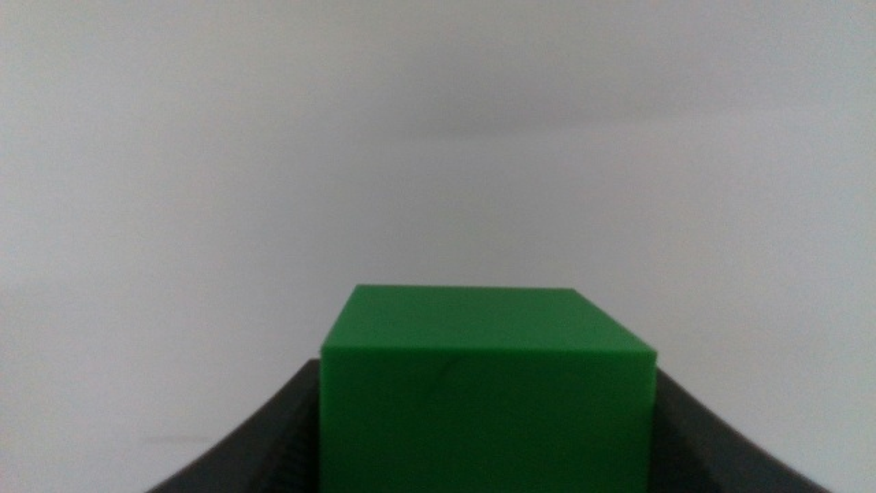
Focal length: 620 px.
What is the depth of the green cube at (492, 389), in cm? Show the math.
Physical span: about 5.3 cm
Edges: (320, 389), (654, 389)
Apparent span = 654 - 320 = 334 px
Distance = focal length * physical span / apparent span = 620 * 5.3 / 334 = 9.8 cm
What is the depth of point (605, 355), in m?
0.100
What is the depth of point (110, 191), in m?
0.252
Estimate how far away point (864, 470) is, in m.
0.272
